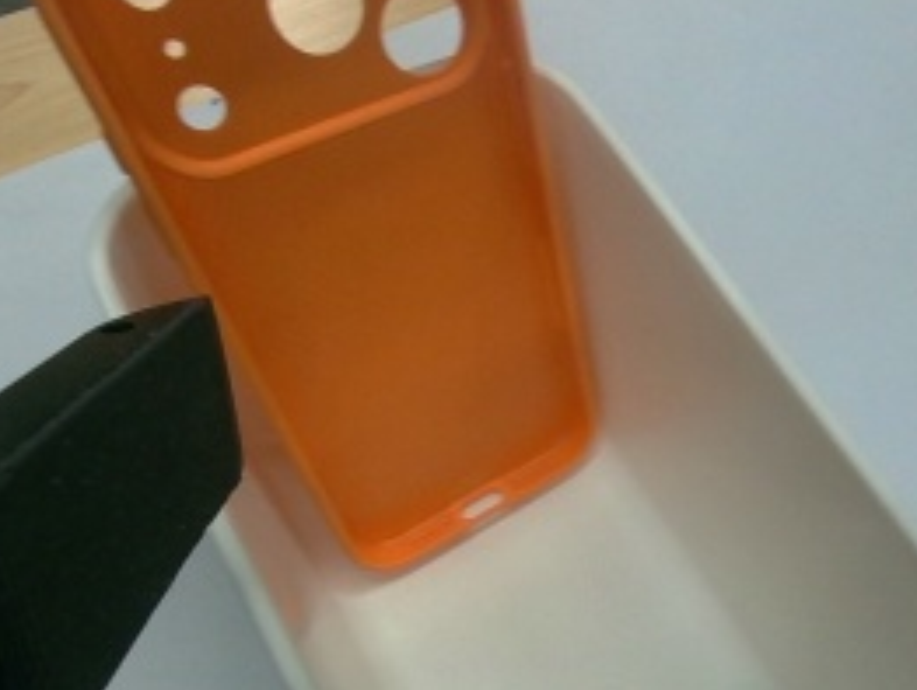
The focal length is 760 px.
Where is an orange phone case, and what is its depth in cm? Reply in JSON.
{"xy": [344, 194], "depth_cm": 14.7}
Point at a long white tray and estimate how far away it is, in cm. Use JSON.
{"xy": [694, 642], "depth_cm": 20.0}
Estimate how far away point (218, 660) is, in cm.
18.8
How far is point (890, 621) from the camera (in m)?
0.138
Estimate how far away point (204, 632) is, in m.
0.190
